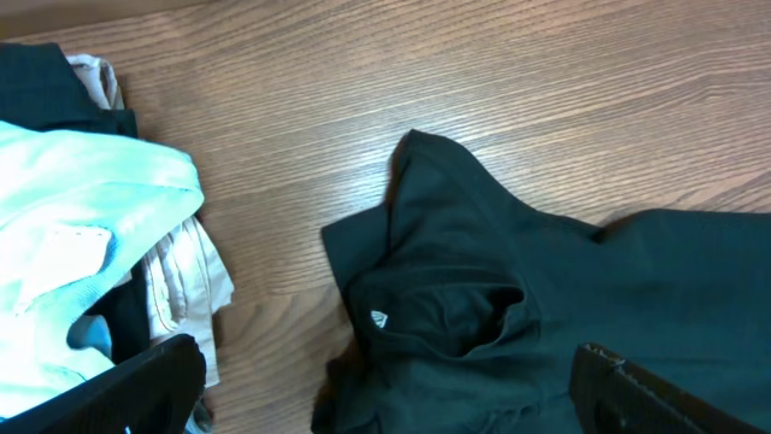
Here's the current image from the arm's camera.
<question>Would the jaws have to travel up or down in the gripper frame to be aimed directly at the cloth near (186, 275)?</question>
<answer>down</answer>
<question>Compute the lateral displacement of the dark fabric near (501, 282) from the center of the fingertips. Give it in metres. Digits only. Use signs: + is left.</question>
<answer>-0.091</answer>
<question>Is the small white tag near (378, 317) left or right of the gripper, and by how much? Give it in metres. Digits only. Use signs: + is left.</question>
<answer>0.006</answer>
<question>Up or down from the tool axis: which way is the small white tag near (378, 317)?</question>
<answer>down</answer>
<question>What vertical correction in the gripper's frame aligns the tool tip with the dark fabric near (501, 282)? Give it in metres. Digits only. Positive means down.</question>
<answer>0.111</answer>
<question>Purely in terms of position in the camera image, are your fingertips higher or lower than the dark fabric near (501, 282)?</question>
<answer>lower</answer>
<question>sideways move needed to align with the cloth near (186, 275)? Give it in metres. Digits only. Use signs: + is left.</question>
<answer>0.151</answer>
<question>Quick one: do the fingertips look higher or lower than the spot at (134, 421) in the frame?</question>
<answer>higher</answer>
